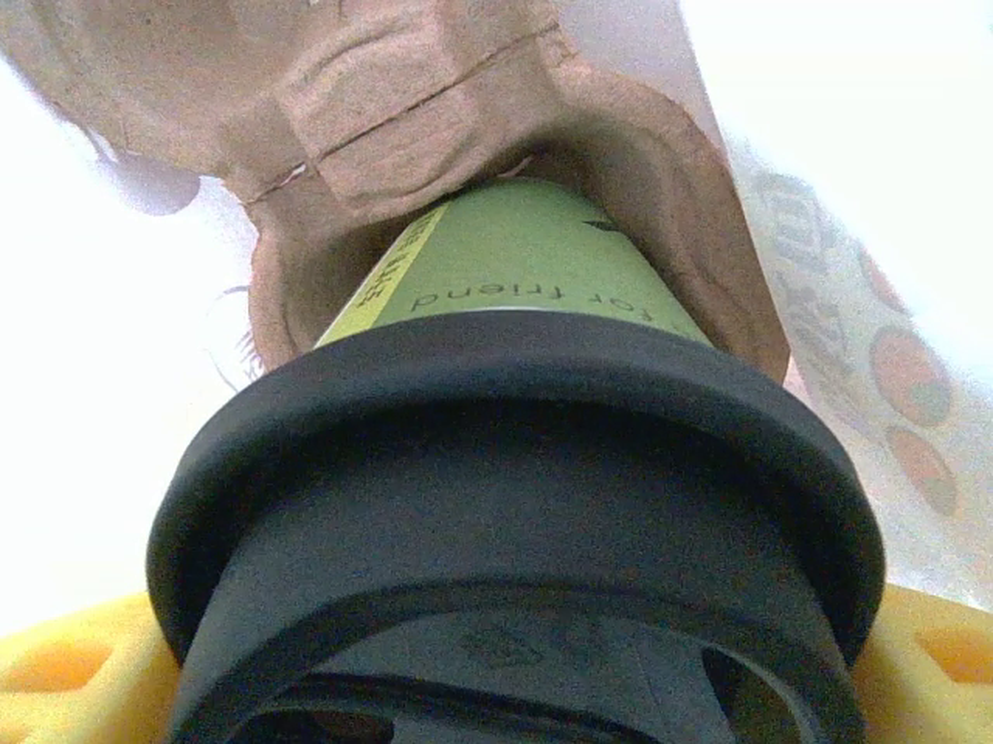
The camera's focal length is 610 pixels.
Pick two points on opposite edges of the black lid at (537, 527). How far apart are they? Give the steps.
True span ≈ 7.9 cm
Endpoints: (154, 527), (877, 527)
Span in the image = 877 - 154 = 723 px
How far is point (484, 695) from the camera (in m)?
0.071
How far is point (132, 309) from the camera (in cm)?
18.2
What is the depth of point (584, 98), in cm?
12.3
